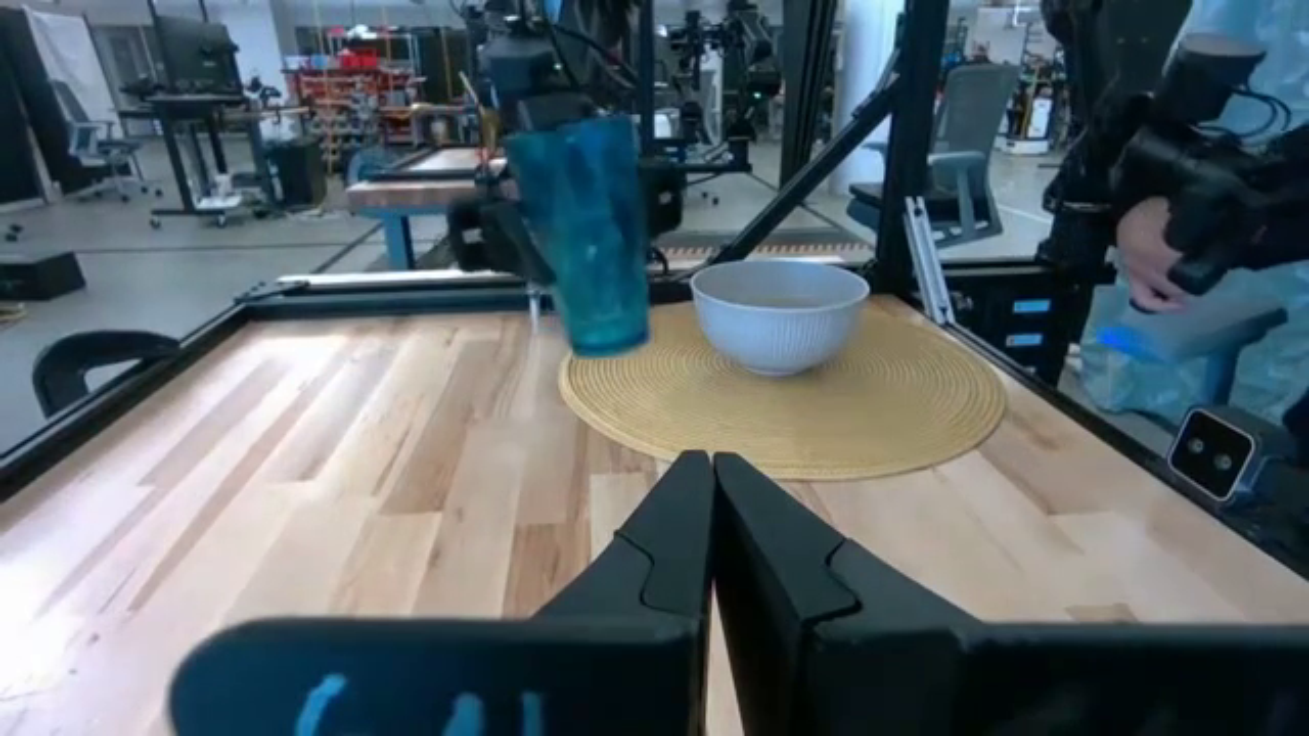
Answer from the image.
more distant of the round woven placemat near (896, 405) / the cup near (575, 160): The round woven placemat
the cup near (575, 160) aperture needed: 7.4cm
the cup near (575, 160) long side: 15.6cm
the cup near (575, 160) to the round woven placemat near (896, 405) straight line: 30.8cm
